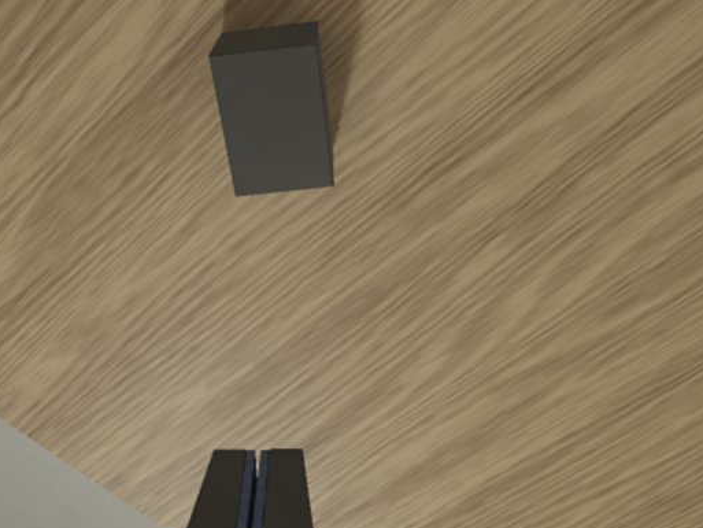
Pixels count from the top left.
### Q: distance between the point at column 444, row 100 and the block at column 274, row 109?
82 millimetres.

### Please tell me the depth of the block at column 274, row 109 as seen from the camera.
274 millimetres.

### Along the viewing direction, how far away is the point at column 97, row 152?
322 millimetres.

### Estimate how far from the lens the point at column 444, row 100 is.
316 millimetres.

